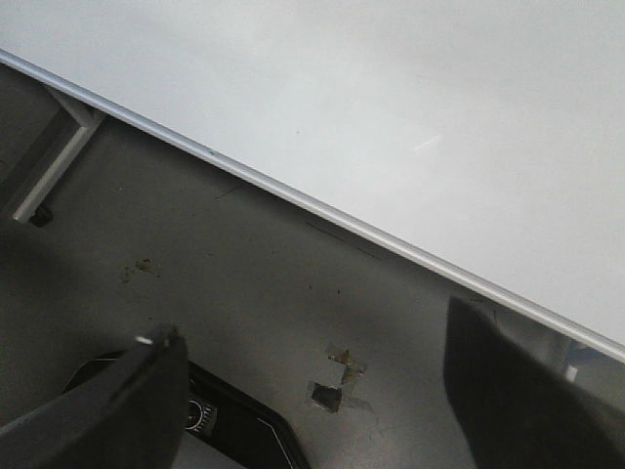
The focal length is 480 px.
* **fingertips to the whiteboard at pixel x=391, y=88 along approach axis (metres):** 0.30
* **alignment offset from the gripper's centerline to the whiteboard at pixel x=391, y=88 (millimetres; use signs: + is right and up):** 59, 37
